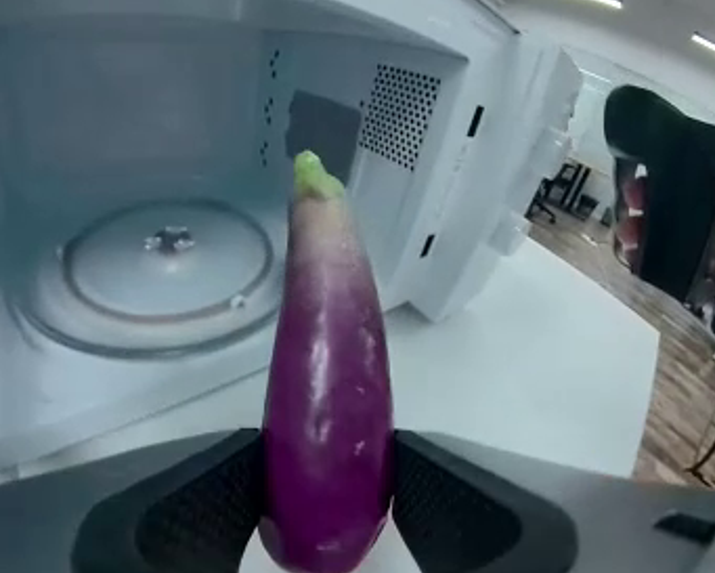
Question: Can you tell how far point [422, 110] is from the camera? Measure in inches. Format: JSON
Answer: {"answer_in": 7.8}

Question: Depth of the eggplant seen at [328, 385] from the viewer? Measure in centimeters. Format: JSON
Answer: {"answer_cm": 9.3}

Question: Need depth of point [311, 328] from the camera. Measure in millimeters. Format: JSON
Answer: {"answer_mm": 99}

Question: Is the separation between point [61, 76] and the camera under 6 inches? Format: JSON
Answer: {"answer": false}

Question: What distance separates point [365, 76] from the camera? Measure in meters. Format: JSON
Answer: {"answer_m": 0.220}

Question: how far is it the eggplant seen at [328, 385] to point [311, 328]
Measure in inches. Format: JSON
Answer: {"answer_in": 0.7}

